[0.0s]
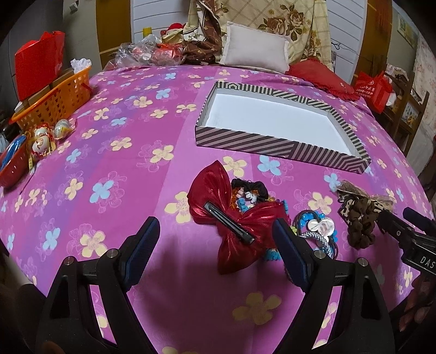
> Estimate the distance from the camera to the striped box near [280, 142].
approximately 22.4 cm
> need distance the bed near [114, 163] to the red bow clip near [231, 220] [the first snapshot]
approximately 19.9 cm
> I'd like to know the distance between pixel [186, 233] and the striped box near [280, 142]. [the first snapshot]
approximately 17.5 cm
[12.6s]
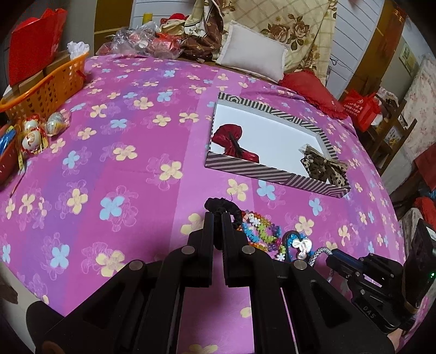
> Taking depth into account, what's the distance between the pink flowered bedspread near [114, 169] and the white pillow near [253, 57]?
approximately 93.4 cm
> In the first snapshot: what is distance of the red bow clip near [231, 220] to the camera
approximately 14.5 cm
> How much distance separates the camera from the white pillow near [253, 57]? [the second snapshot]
approximately 75.9 cm
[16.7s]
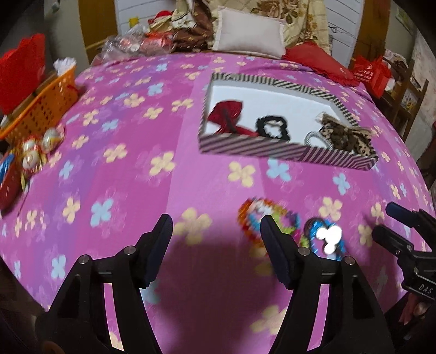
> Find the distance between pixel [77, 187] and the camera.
approximately 19.2 cm
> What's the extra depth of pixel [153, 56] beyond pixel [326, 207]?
approximately 37.8 cm
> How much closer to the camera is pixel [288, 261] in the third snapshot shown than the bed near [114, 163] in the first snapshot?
15.7 cm
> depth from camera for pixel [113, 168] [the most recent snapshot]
approximately 21.5 cm
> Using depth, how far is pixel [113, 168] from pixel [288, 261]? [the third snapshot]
approximately 24.3 cm
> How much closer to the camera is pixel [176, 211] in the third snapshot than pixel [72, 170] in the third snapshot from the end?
2.9 cm
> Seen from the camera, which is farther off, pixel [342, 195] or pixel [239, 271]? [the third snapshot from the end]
pixel [342, 195]
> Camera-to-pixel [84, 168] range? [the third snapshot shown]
approximately 21.3 cm
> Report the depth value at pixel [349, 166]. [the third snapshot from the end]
approximately 23.2 cm
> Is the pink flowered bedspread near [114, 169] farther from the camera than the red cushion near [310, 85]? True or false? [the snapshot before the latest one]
false
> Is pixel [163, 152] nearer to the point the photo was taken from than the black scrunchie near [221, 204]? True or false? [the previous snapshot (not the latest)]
false
